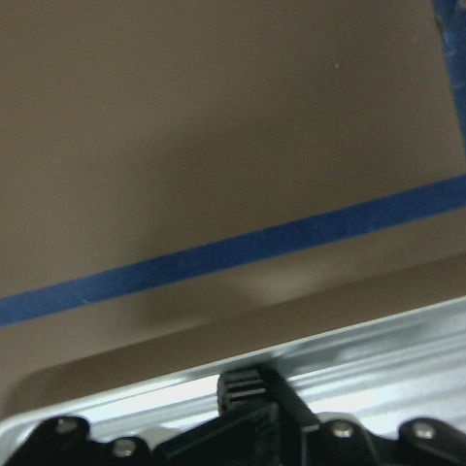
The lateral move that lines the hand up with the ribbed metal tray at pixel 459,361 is 2 inches to the right.
